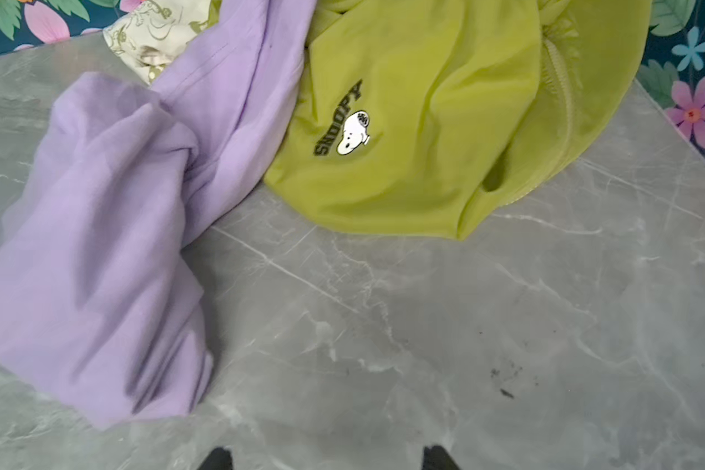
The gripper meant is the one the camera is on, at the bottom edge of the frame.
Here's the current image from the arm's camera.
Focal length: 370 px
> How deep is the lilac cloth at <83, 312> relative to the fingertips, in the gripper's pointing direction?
0.088 m
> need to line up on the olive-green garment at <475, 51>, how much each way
0.097 m to the right / 0.088 m up
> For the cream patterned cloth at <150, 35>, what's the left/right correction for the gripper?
0.150 m to the left
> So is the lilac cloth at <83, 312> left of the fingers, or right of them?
Left
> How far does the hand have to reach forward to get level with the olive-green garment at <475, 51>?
0.195 m
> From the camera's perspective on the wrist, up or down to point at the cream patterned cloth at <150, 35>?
Up
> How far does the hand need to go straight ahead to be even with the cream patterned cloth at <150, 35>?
0.318 m
